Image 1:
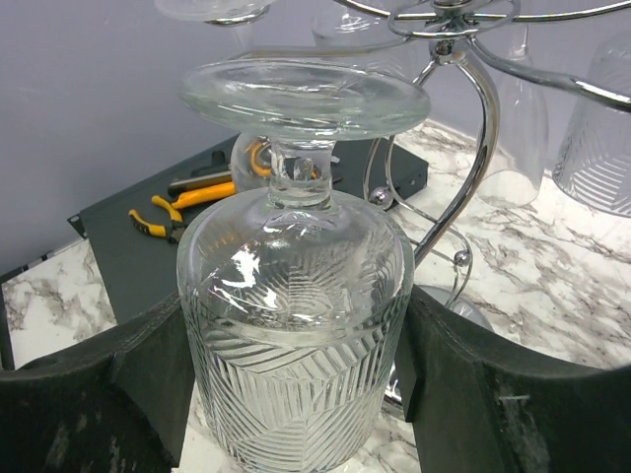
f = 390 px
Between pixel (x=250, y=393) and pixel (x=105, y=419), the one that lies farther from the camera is pixel (x=250, y=393).
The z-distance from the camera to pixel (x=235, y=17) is 175 millimetres.
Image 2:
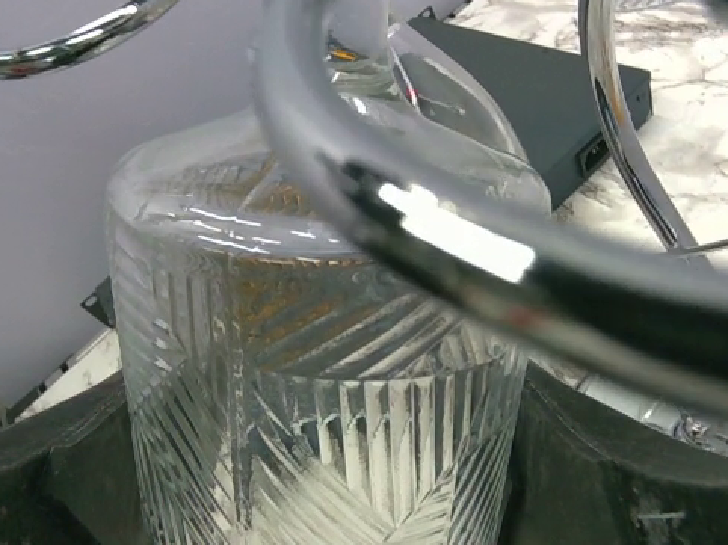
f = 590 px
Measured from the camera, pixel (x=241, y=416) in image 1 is 105 millimetres away.
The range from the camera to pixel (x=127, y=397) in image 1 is 84 millimetres.
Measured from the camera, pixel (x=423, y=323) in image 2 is 71 millimetres away.
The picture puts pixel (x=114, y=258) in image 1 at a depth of 502 millimetres.
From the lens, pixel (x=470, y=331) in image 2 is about 74 millimetres away.
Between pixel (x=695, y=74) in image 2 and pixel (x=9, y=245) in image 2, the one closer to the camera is pixel (x=695, y=74) in image 2.
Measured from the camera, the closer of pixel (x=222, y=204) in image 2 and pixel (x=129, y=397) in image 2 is pixel (x=222, y=204) in image 2.
